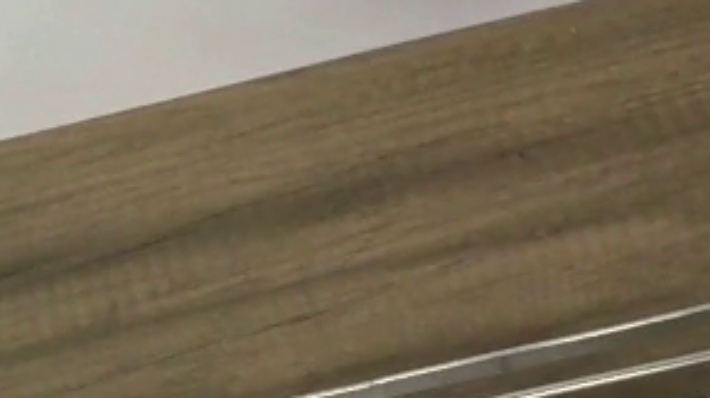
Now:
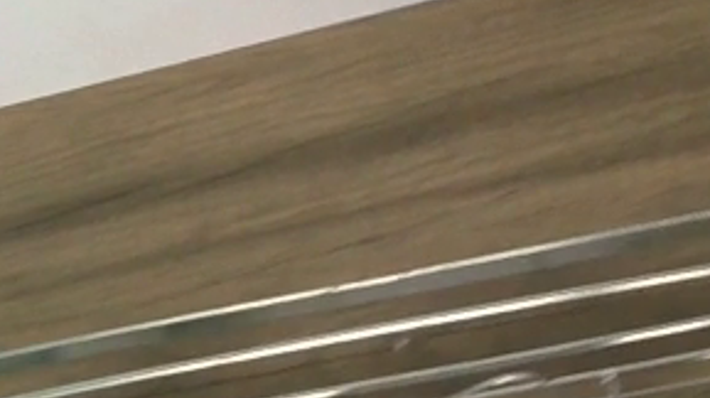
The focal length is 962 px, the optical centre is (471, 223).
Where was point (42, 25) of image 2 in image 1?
out of view
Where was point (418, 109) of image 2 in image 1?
[348, 172]
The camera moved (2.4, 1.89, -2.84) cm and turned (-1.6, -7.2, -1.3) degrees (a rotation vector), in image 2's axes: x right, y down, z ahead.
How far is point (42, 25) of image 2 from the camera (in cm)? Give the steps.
In image 1: out of view, so can't triangulate
Depth by eye ≈ 44.8 cm
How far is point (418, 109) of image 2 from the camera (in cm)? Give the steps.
In image 1: (348, 172)
Lens distortion: small
Corrected for the turn = (348, 172) rotated by (1.6, 7.2, 1.3) degrees = (471, 144)
Parallax in x = 471 - 418 = 53 px
Pixels from centre = 471 - 471 = 0 px
Depth = (focal length * move right - pixels from centre * move ahead) / parallax = (962 * 2.4 - 0 * (-2.84)) / 53 = (2308.8 - 0) / 53 = 2308.8 / 53 = 43.6 cm
